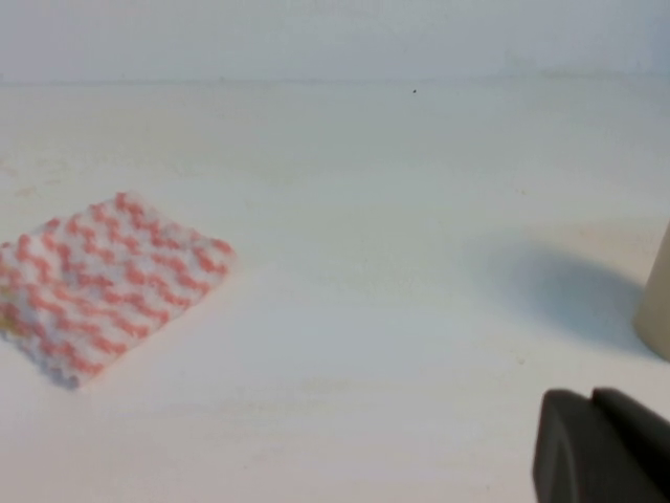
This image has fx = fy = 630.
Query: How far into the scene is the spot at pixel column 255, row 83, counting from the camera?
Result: 21.8 inches
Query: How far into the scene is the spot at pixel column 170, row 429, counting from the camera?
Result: 11.0 inches
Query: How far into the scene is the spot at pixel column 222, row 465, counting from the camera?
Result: 10.5 inches
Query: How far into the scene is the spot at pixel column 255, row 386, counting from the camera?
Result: 11.8 inches
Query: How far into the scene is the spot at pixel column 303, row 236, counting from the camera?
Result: 15.7 inches
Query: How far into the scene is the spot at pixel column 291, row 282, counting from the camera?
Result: 14.3 inches
